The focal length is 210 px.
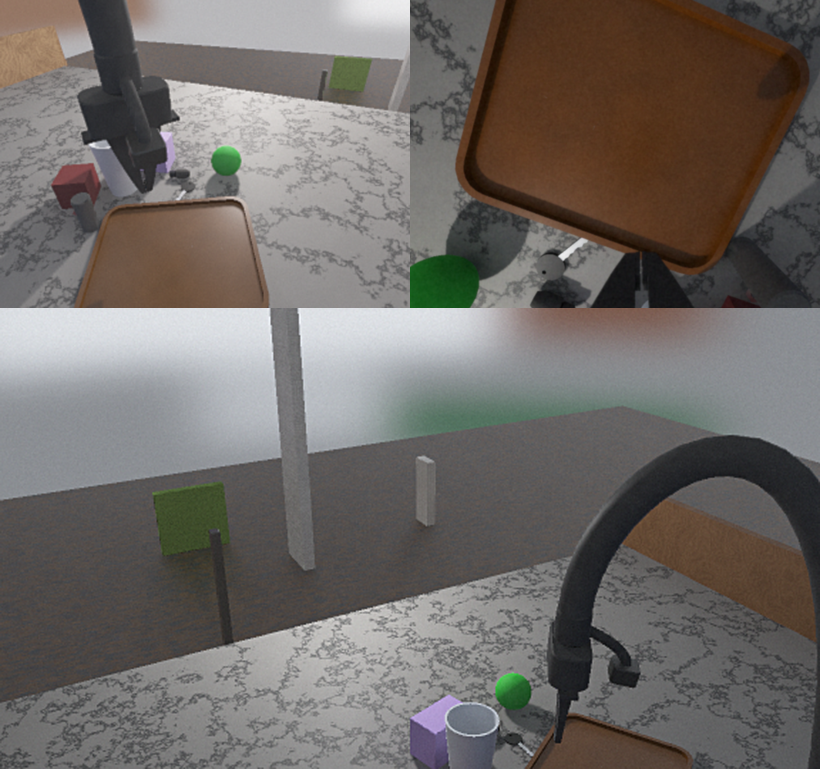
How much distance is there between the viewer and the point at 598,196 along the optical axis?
178 mm

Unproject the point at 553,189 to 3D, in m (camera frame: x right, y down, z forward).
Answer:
(-0.050, 0.030, 0.181)

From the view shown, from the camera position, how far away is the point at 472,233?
7.83 inches

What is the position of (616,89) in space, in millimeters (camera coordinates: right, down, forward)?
(2, -50, 163)

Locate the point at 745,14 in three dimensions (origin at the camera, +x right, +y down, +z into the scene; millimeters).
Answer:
(97, -103, 147)

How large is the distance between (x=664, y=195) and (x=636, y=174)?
1.20 inches

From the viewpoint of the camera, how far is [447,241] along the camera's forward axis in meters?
0.203

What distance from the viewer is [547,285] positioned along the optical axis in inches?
7.84

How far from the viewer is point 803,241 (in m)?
0.166

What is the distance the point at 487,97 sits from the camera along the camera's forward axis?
0.574ft

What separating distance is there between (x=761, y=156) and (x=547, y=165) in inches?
6.81

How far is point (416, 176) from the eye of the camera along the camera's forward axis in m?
0.196

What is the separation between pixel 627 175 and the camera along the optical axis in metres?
0.172

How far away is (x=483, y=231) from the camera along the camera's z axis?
19.7 cm

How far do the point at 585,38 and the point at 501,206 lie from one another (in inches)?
5.81

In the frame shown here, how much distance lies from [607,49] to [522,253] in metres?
0.188
